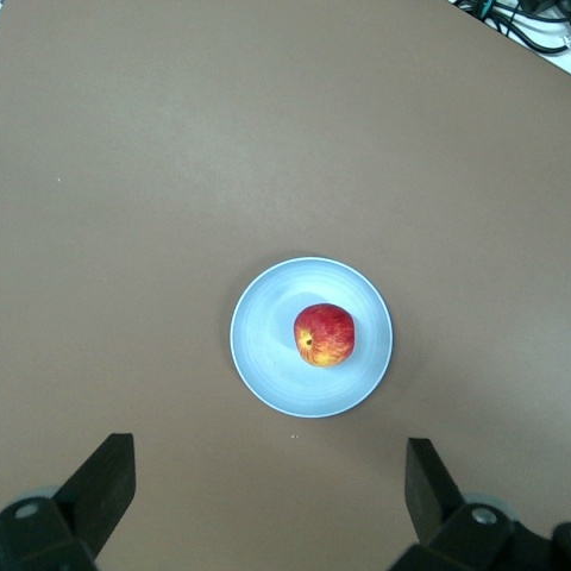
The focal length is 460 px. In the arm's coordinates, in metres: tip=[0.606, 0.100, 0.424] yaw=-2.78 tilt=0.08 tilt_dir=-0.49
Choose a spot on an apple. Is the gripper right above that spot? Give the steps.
Apple: at (324, 326)
Spot straight below the gripper: (309, 337)
Error right in the picture: about 0.018 m
Error up in the picture: about 0.013 m
Picture right, in the arm's axes = (cos(yaw), sin(yaw)) = (cos(-2.78), sin(-2.78)) = (-0.935, -0.354)
Picture up, in the arm's axes = (-sin(yaw), cos(yaw)) = (0.354, -0.935)
Move = error right * picture right + error up * picture up = 0.018 * (-0.935, -0.354) + 0.013 * (0.354, -0.935) = (-0.012, -0.019) m
Goal = tip + move = (0.606, 0.100) + (-0.012, -0.019) = (0.594, 0.081) m
Distance to move = sqrt((-0.012)^2 + (-0.019)^2) = 0.022 m
Lined up (within 0.02 m)? 0.022 >= 0.02, so no
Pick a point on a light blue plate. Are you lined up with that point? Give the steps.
Light blue plate: at (300, 389)
Spot straight below the gripper: (309, 337)
Error right in the picture: about -0.015 m
Error up in the picture: about -0.073 m
Picture right, in the arm's axes = (cos(yaw), sin(yaw)) = (cos(-2.78), sin(-2.78)) = (-0.935, -0.354)
Picture up, in the arm's axes = (-sin(yaw), cos(yaw)) = (0.354, -0.935)
Move = error right * picture right + error up * picture up = -0.015 * (-0.935, -0.354) + (-0.073) * (0.354, -0.935) = (-0.012, 0.074) m
Goal = tip + move = (0.606, 0.100) + (-0.012, 0.074) = (0.594, 0.174) m
Distance to move = sqrt((-0.012)^2 + 0.074^2) = 0.075 m
Lined up (within 0.02 m)? 0.075 >= 0.02, so no
